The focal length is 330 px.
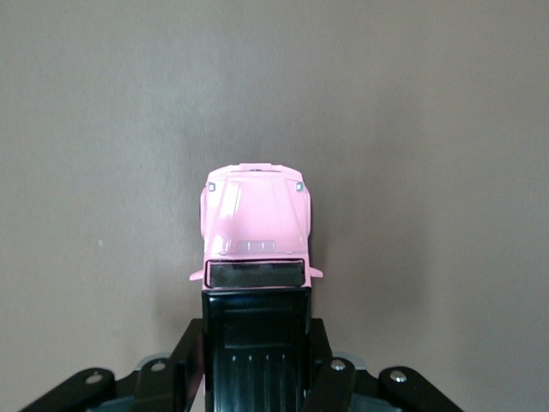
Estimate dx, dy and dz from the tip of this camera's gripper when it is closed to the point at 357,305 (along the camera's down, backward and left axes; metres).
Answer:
(-0.010, -0.019, -0.054)

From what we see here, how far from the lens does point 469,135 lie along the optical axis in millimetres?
182

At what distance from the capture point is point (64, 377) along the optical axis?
17.4cm

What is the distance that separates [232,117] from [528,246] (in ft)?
0.595

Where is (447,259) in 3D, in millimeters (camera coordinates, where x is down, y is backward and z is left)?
(28, -185, -95)

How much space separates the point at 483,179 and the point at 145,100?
7.38 inches

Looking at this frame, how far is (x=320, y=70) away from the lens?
17.5 cm

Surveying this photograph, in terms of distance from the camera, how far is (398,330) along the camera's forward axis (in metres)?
0.185

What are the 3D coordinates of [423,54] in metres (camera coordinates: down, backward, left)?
(-0.084, -0.178, -0.079)

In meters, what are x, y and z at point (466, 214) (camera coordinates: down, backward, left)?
(0.002, -0.184, -0.106)

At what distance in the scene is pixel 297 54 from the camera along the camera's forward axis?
0.570ft

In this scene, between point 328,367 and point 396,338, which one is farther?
point 396,338

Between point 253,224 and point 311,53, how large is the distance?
0.097 m

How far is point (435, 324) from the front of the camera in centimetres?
18.6

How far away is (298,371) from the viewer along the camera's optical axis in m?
0.134

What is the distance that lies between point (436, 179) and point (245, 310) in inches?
4.94

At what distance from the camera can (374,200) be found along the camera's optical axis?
18.1 cm

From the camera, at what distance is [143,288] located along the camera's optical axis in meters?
0.175

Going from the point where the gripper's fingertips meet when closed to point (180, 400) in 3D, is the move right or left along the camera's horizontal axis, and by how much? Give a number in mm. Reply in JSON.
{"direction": "left", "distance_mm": 25}

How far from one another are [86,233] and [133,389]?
3.63 inches

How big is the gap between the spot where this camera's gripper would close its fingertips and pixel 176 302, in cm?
4.7

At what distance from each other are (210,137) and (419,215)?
0.394ft

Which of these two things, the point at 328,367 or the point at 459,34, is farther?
the point at 459,34

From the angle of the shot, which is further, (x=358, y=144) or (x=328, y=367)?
(x=358, y=144)

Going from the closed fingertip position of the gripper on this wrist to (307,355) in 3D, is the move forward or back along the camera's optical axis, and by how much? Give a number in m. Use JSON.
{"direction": "back", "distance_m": 0.029}
